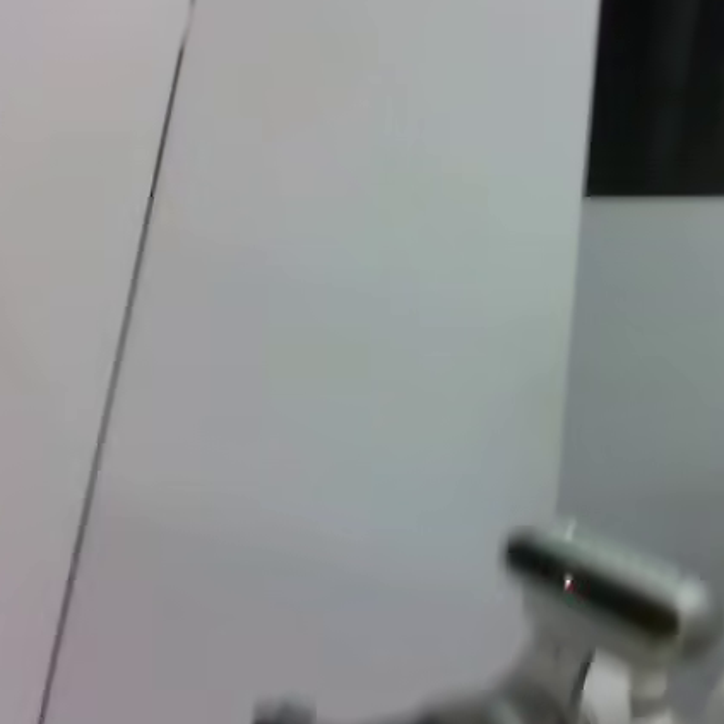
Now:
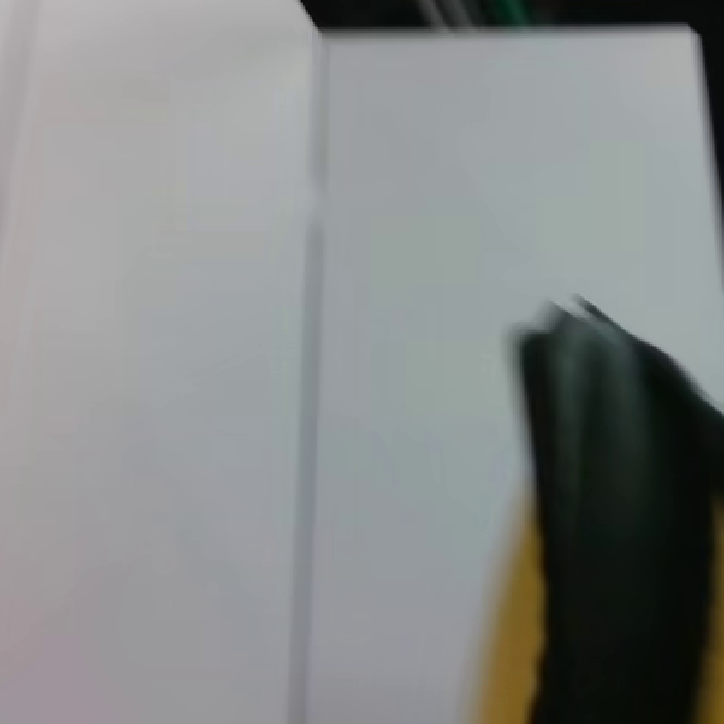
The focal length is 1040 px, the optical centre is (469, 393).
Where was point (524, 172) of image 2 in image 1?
[411, 47]
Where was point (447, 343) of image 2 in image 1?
[305, 208]
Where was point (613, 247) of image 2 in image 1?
[484, 144]
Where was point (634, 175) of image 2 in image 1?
[517, 75]
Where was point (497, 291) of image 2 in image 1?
[363, 165]
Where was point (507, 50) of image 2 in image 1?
out of view
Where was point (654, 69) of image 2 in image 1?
out of view
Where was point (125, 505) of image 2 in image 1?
out of view
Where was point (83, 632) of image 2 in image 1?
out of view
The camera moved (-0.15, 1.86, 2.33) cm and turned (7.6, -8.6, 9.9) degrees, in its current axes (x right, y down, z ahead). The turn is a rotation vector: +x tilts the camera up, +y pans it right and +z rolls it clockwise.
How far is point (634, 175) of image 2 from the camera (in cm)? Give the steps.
Same point in image 1: (517, 75)
Lens distortion: small
With the camera's turn undone = (517, 75) rotated by (-7.6, 8.6, -9.9) degrees = (628, 200)
Parallax in y = 200 - 175 = 25 px
Pixels from centre = 200 - 393 = -193 px
Depth = (focal length * move down - pixels from centre * move ahead) / parallax = (1040 * 1.86 - (-193) * 2.33) / 25 = (1934.4 - (-449.69)) / 25 = 2384.09 / 25 = 95.4 cm
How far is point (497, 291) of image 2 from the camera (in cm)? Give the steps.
Same point in image 1: (363, 165)
Lens distortion: small
With the camera's turn undone = (363, 165) rotated by (-7.6, 8.6, -9.9) degrees = (495, 314)
Parallax in y = 314 - 291 = 23 px
Pixels from centre = 314 - 393 = -79 px
Depth = (focal length * move down - pixels from centre * move ahead) / parallax = (1040 * 1.86 - (-79) * 2.33) / 23 = (1934.4 - (-184.07)) / 23 = 2118.47 / 23 = 92.1 cm
